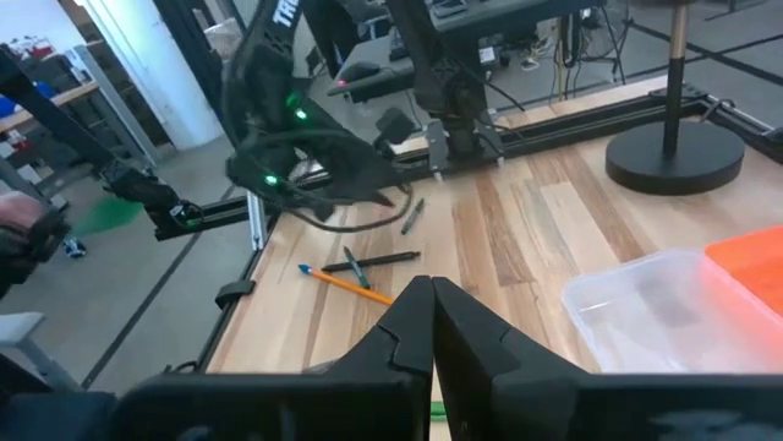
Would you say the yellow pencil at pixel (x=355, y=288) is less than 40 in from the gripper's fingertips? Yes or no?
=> yes
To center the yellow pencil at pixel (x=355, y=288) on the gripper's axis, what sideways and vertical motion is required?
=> left 2.3 in, down 8.0 in
